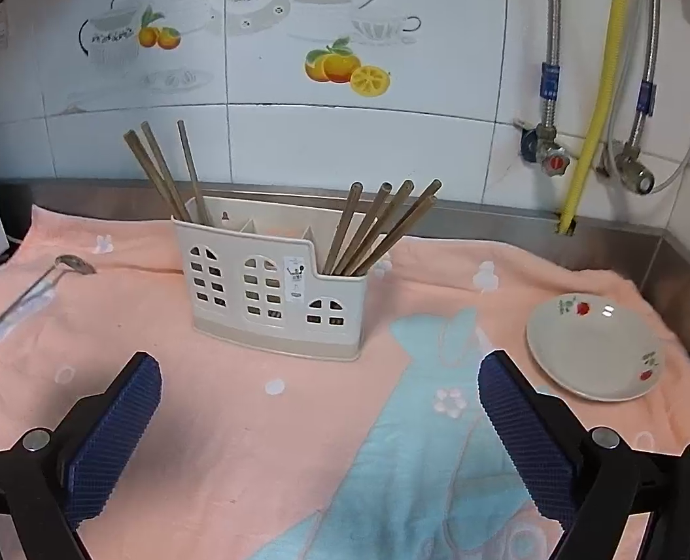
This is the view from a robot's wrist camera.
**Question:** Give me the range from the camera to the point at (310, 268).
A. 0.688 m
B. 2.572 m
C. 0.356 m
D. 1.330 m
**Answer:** C. 0.356 m

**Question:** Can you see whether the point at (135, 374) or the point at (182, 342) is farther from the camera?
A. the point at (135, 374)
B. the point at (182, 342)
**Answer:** B. the point at (182, 342)

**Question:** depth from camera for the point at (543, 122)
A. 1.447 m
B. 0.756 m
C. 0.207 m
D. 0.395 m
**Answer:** D. 0.395 m

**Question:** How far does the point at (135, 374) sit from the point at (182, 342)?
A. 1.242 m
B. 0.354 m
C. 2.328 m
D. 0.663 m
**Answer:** B. 0.354 m

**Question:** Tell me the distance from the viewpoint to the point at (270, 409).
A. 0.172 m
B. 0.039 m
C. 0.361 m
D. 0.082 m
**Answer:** C. 0.361 m

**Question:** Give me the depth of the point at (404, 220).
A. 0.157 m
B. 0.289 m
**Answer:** B. 0.289 m

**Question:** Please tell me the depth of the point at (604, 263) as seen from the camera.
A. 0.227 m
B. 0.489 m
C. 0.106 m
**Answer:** B. 0.489 m

